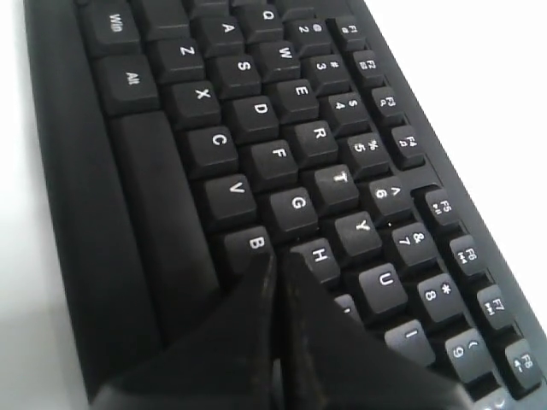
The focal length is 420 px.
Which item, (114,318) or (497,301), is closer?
(114,318)

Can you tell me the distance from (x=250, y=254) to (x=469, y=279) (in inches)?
3.08

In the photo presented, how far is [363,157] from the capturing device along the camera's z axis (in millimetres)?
157

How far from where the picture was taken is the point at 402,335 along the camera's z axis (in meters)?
0.131

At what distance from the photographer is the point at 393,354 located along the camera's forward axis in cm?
6.8

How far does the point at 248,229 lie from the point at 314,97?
61 millimetres

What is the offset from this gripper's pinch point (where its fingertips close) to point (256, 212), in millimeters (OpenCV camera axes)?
(-7, -26, 16)

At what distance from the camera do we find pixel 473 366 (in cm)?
13.4

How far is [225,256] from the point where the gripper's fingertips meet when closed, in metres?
0.022

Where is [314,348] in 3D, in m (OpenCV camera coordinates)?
(0.007, 0.026, 0.068)

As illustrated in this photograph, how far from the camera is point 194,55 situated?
0.154m

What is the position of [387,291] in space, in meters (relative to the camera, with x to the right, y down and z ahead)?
(0.037, 0.034, 0.136)

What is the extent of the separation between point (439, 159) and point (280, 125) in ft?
0.222

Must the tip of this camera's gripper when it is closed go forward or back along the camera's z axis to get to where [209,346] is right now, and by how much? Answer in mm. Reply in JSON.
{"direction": "back", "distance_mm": 52}

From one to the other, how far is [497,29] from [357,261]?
0.203m

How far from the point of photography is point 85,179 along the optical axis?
12.9 centimetres

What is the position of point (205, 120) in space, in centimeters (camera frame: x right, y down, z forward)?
(-2.3, -2.3, 14.6)

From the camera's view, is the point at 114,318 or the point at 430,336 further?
the point at 430,336

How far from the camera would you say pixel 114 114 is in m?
0.139

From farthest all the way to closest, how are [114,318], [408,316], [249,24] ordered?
[249,24] > [408,316] > [114,318]

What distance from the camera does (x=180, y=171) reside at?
0.134 m

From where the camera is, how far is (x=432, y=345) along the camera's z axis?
134 millimetres

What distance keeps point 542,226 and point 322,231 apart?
0.424ft

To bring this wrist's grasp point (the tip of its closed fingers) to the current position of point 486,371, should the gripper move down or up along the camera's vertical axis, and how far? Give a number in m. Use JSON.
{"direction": "down", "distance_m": 0.025}

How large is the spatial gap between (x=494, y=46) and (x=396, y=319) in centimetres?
19.5

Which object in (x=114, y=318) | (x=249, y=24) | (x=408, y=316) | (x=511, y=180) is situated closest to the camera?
(x=114, y=318)

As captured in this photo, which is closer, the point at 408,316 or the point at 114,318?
the point at 114,318
